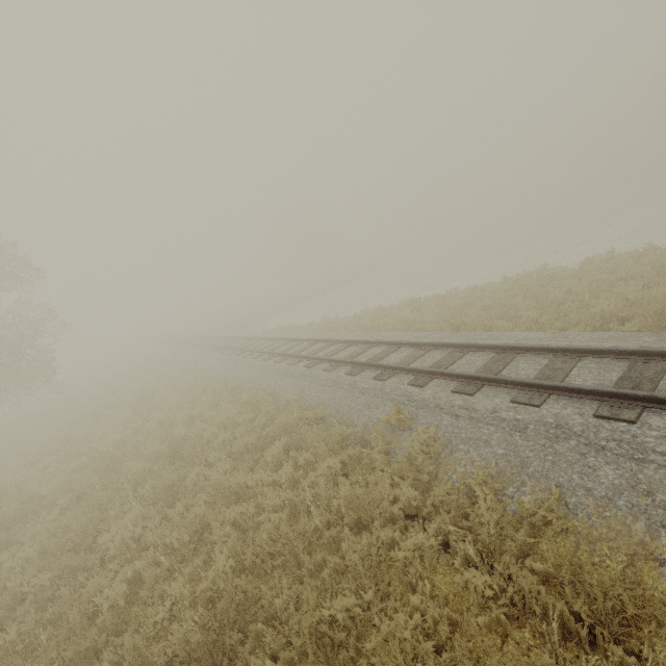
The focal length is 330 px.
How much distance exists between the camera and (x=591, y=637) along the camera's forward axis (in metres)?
3.15

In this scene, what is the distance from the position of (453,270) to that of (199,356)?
22.4 metres

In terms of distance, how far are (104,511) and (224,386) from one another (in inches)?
248

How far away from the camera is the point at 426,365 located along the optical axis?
342 inches

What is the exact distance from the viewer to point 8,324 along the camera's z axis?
71.0 feet

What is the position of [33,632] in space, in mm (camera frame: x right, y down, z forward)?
(-4555, 4555, 5070)

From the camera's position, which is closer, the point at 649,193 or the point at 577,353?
the point at 577,353

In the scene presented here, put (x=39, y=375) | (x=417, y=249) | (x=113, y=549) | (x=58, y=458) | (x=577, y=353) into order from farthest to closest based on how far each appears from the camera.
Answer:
(x=417, y=249) → (x=39, y=375) → (x=58, y=458) → (x=577, y=353) → (x=113, y=549)

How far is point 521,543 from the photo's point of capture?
13.0 feet

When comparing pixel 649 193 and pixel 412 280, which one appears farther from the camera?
pixel 649 193

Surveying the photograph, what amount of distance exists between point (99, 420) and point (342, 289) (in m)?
28.6

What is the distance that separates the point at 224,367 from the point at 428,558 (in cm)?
1440

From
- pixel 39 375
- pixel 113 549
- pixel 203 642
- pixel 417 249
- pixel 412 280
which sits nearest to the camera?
pixel 203 642

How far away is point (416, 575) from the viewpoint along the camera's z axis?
3.98 meters

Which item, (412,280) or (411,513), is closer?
(411,513)

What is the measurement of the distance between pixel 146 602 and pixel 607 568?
6.09 meters

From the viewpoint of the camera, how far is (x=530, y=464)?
15.5 ft

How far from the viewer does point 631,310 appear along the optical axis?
28.0 ft

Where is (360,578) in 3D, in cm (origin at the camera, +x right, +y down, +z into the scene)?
(34, 300, 407)

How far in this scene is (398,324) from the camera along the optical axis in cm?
1387

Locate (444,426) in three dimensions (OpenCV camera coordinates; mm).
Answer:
(2083, 1734, 6199)

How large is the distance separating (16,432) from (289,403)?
19.1 metres

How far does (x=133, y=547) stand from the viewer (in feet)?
19.8
